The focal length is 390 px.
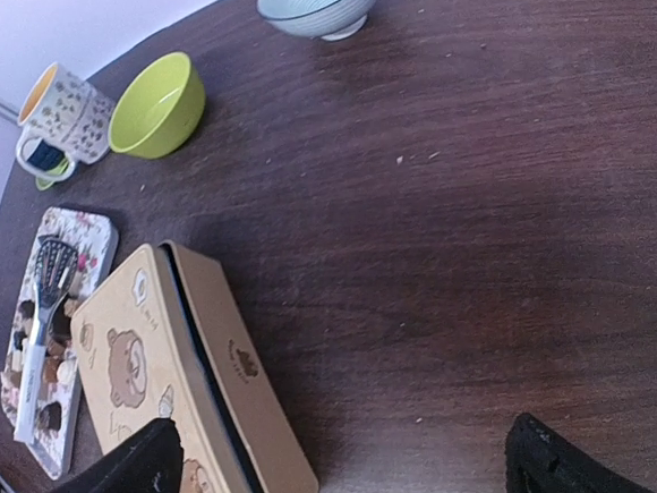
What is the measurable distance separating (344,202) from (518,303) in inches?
5.00

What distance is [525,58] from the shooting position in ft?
0.748

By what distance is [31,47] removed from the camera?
1.653 feet

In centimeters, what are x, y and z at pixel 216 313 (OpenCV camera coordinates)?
(-7.1, 4.3, 23.6)

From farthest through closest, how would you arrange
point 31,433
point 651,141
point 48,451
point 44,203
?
1. point 44,203
2. point 48,451
3. point 31,433
4. point 651,141

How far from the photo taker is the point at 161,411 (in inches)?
7.59

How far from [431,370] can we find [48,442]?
0.433 m

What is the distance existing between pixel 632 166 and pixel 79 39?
772 mm

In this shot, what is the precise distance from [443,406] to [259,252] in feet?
0.525

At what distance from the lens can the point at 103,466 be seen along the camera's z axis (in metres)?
0.065

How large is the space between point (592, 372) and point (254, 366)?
0.651 ft

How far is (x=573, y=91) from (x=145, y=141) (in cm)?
33.7

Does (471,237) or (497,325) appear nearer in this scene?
(497,325)

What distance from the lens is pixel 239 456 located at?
174 mm

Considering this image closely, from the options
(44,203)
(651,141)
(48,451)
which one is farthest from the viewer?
(44,203)

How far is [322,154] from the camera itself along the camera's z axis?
27.4 cm

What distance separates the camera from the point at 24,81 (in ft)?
1.928

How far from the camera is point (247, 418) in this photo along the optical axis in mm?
192

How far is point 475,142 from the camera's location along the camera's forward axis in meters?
0.227

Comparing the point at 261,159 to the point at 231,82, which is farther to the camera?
the point at 231,82

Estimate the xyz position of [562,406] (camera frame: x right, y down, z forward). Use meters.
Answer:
(0.120, 0.083, 0.162)

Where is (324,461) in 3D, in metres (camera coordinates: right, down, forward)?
(-0.003, 0.129, 0.206)

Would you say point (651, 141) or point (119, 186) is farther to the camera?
point (119, 186)
